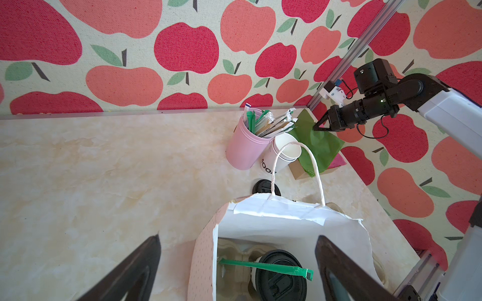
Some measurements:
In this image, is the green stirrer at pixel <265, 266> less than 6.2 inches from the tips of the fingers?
no
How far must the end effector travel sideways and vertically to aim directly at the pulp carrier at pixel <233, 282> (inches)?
0.2 inches to the left / 11.9 inches down
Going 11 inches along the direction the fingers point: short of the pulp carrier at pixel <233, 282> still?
no
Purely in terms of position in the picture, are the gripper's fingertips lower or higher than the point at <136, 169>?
lower
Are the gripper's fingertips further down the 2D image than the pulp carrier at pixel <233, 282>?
no
